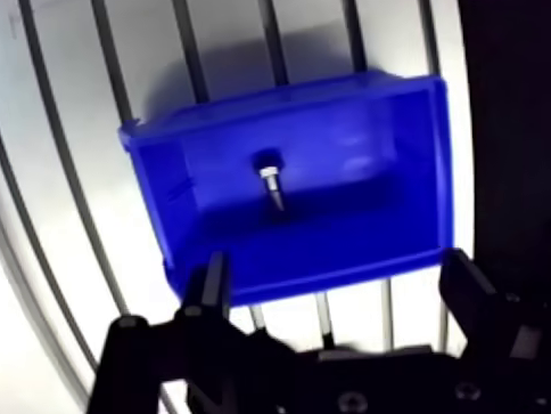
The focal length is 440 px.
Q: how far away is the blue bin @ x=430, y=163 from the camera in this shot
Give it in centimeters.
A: About 21.9 centimeters from the camera.
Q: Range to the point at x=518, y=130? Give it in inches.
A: Looks like 49.4 inches.
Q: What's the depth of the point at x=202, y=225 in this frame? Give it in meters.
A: I'd say 0.287 meters.
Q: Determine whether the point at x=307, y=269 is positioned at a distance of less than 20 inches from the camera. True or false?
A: True.
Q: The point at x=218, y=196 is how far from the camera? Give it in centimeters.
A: The camera is 28.4 centimeters from the point at x=218, y=196.
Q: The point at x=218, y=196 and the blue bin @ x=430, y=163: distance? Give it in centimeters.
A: About 13.6 centimeters.
